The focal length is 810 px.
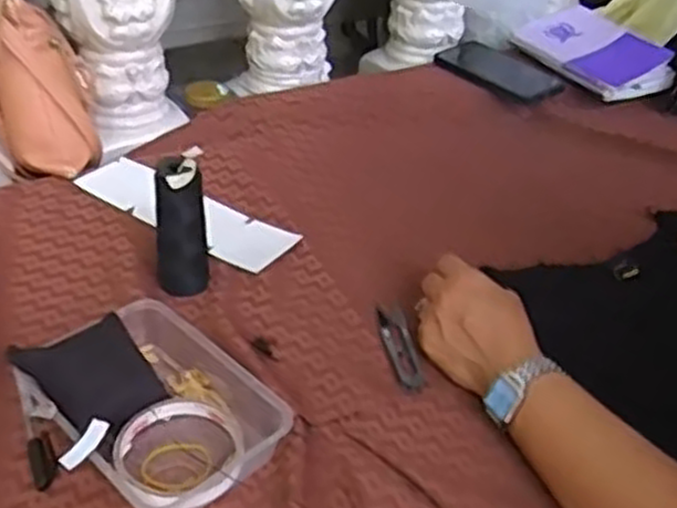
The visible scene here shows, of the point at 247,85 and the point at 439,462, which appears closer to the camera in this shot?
the point at 439,462

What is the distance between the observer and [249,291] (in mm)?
684

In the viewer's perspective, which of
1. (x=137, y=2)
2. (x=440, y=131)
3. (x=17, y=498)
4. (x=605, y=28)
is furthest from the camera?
(x=605, y=28)

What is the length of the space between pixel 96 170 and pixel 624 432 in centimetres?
55.1

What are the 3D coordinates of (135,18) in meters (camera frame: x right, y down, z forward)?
(-0.206, -0.239, 0.824)

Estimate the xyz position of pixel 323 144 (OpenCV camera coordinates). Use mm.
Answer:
(-16, -120, 891)

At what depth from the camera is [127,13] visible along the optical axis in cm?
81.9

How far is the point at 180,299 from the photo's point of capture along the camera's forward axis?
0.673 meters

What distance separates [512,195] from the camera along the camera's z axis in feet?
2.711

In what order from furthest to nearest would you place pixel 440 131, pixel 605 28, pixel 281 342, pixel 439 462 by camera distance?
pixel 605 28 → pixel 440 131 → pixel 281 342 → pixel 439 462

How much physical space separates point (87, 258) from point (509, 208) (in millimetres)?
409

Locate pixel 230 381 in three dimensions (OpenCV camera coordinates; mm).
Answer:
(-79, 94, 592)

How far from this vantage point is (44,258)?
27.97 inches

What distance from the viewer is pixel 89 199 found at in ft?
2.536

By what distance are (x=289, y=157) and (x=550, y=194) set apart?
10.82 inches

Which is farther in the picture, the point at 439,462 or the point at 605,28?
the point at 605,28

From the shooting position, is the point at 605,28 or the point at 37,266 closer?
the point at 37,266

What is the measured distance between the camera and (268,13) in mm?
919

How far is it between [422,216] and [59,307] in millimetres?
358

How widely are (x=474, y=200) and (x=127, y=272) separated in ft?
1.162

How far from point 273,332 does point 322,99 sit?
1.266ft

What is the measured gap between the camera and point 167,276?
25.92 inches

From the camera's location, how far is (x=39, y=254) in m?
0.713
